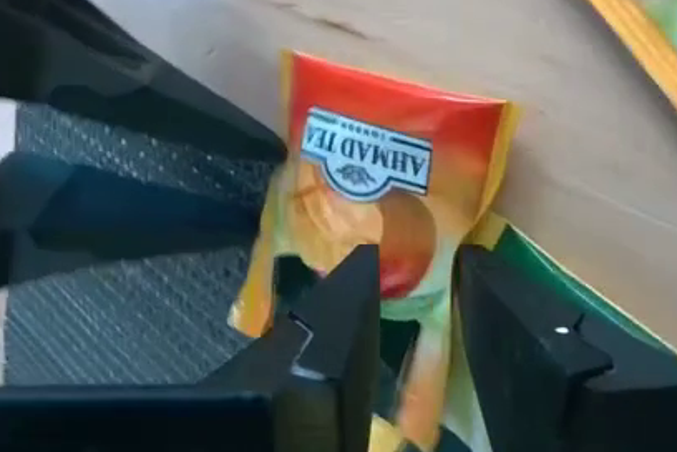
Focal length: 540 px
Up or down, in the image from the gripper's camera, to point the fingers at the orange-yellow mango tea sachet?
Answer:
Go up.
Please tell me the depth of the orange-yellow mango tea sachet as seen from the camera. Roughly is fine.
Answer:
12 centimetres from the camera.
